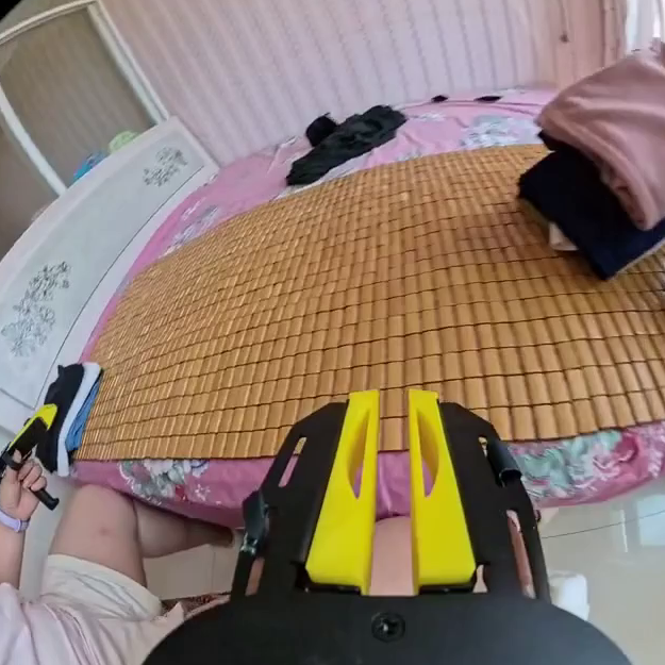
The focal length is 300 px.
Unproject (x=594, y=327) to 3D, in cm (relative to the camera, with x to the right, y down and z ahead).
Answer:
(32.2, -2.3, 28.1)

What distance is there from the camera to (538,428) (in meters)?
0.245

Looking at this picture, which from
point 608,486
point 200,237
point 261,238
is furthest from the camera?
point 200,237

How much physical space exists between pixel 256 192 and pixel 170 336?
720mm

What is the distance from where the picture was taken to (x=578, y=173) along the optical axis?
1.023ft

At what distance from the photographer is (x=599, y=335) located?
271mm

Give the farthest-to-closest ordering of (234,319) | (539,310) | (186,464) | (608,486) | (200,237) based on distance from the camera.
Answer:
(200,237), (234,319), (186,464), (539,310), (608,486)

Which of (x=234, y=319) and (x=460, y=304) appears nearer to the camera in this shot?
(x=460, y=304)

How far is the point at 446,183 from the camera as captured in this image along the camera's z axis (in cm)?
62.5

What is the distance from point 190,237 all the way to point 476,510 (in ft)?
4.361

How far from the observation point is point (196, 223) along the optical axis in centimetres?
126.0

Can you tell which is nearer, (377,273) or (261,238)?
(377,273)

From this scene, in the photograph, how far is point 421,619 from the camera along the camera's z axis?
34mm

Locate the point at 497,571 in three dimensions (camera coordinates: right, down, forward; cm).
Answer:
(3.3, 5.0, 4.2)

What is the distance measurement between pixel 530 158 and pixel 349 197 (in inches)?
18.92

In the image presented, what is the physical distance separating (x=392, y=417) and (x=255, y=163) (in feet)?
5.564

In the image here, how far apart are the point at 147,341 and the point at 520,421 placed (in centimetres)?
86.7

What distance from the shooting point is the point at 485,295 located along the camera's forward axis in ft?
1.249

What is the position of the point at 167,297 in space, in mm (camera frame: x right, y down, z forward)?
(-500, -121, 854)

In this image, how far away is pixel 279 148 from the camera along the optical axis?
158.3cm

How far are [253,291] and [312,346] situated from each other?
0.830ft

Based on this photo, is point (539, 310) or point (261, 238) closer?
point (539, 310)

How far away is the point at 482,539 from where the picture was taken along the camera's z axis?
50mm
